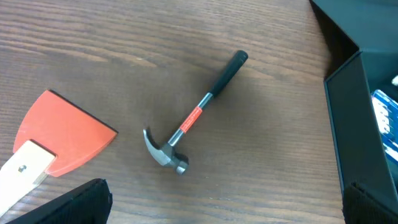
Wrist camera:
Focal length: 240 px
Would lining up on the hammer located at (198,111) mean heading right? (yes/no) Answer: no
